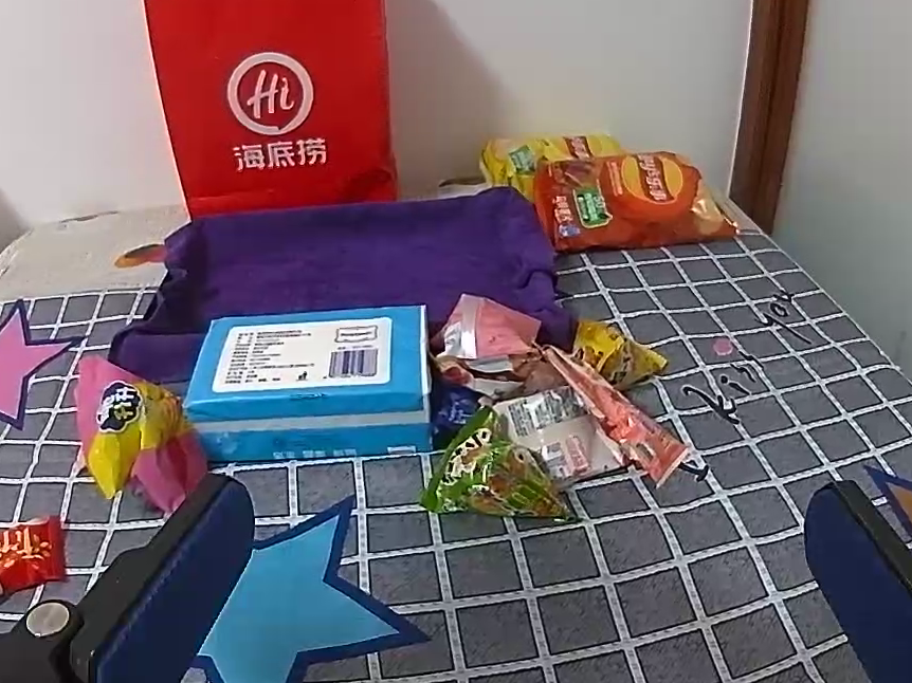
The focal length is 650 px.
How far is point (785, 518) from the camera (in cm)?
35.5
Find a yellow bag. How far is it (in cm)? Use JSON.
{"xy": [545, 153], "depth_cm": 68.6}
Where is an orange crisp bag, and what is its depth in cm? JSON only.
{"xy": [630, 201], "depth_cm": 61.9}
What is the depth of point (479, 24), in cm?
68.9
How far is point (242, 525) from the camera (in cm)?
10.1
